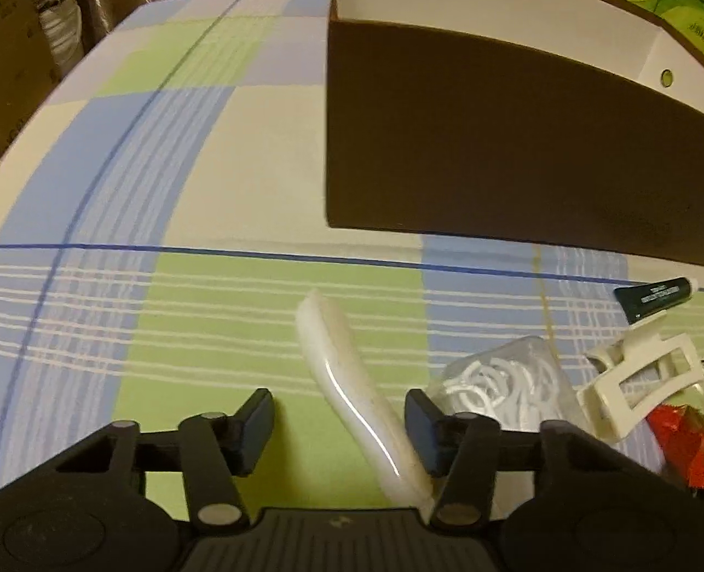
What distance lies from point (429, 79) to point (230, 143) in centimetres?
16.1

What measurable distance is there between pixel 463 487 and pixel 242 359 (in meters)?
0.130

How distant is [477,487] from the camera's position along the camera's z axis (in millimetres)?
68

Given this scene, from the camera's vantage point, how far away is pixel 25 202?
0.724 ft

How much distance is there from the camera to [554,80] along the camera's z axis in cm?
13.2

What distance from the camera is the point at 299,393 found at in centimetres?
17.0

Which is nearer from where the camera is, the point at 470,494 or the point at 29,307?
the point at 470,494

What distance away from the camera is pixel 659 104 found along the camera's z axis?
129mm

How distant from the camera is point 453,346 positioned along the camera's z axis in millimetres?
188

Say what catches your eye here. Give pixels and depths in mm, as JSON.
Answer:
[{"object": "white toothbrush handle", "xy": [347, 382], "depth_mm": 154}]

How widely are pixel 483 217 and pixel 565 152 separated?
5.9 centimetres

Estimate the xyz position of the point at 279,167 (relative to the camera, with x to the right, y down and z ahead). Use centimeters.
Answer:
(-4.5, -7.4, 24.4)

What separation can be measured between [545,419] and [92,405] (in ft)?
0.655

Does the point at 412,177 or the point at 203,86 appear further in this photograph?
the point at 203,86

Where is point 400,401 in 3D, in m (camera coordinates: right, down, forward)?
(0.021, 0.050, 0.172)

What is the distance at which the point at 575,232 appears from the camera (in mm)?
213

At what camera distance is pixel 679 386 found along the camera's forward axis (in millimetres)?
151

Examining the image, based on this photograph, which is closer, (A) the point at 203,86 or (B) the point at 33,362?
(B) the point at 33,362
